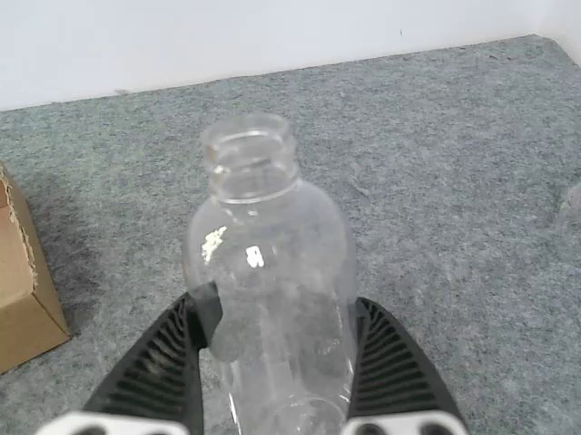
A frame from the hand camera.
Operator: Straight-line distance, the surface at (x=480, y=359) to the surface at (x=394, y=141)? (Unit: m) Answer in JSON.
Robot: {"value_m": 0.220}
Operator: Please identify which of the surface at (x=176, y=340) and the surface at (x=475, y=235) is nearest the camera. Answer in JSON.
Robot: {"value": "surface at (x=176, y=340)"}
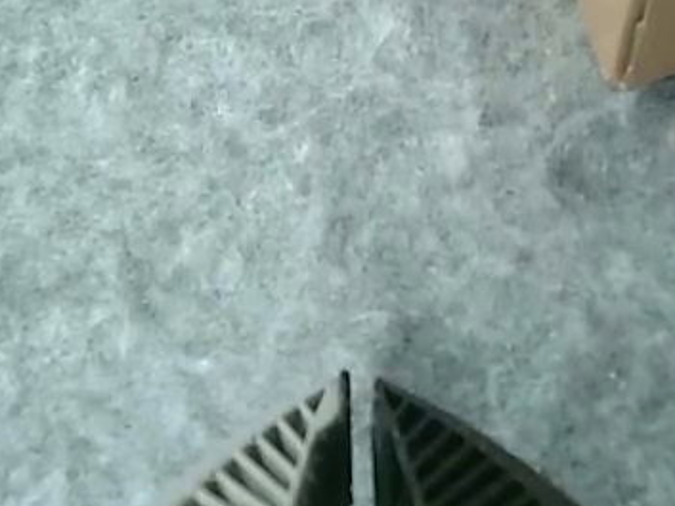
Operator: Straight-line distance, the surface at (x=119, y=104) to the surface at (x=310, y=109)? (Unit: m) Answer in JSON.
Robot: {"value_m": 0.040}
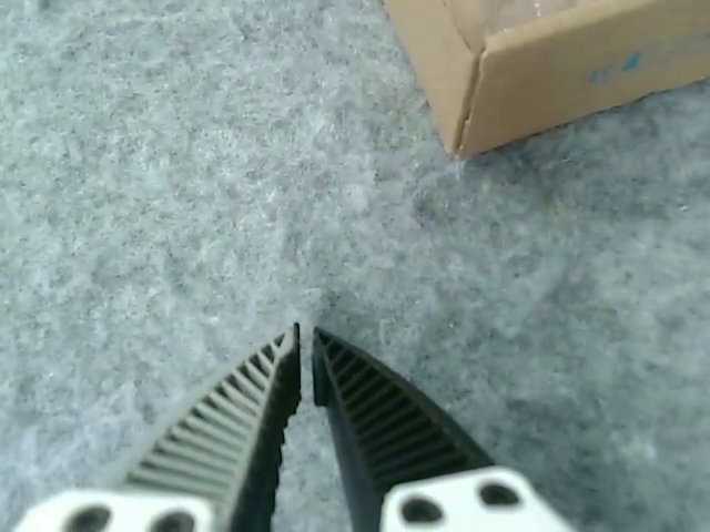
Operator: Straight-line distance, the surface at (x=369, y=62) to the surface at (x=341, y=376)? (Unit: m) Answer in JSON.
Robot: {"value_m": 0.119}
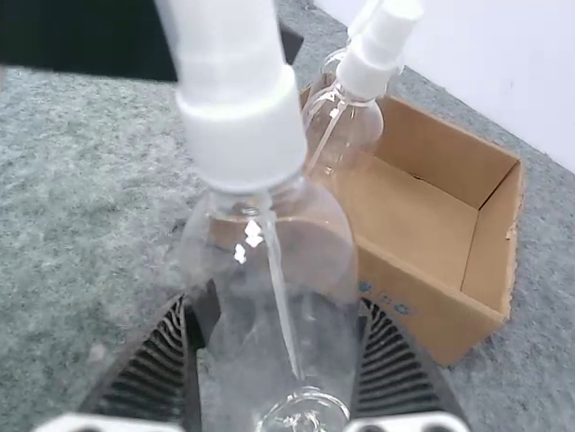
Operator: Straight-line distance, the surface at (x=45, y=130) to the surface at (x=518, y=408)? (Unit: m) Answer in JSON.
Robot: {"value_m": 0.327}
